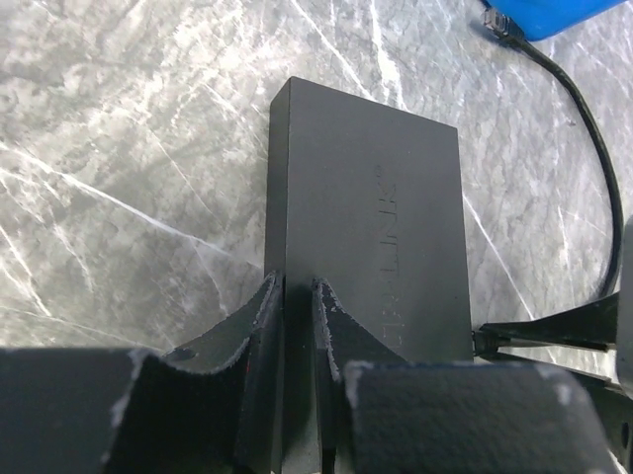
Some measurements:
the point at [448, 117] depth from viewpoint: 246 millimeters
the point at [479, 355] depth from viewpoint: 208 millimeters
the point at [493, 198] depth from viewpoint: 252 millimeters
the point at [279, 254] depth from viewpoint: 152 millimeters
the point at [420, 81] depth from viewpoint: 240 millimeters
